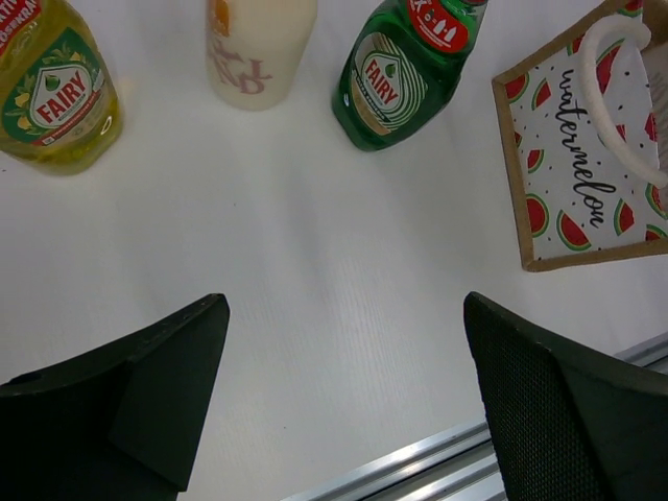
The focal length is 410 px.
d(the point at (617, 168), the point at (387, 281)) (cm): 22
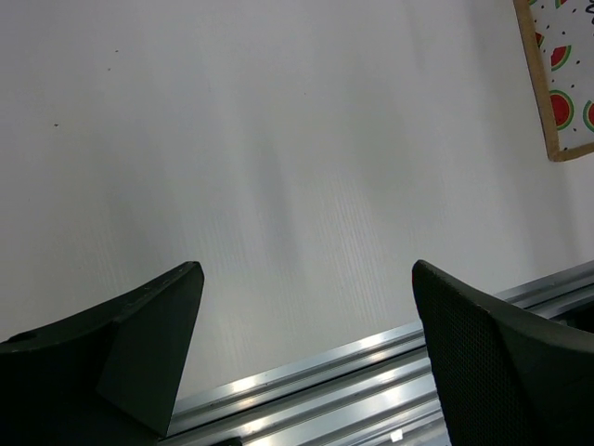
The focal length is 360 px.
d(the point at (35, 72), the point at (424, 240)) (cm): 39
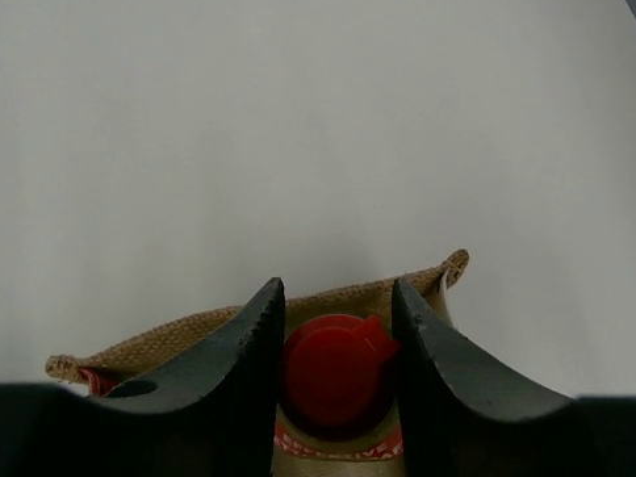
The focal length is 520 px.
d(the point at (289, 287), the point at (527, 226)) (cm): 16
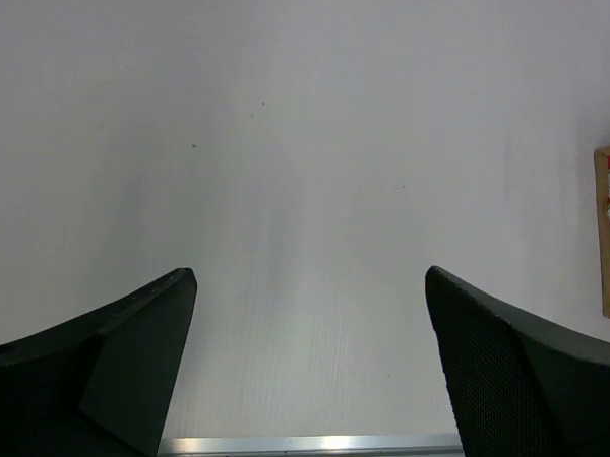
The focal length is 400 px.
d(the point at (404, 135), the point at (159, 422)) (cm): 39
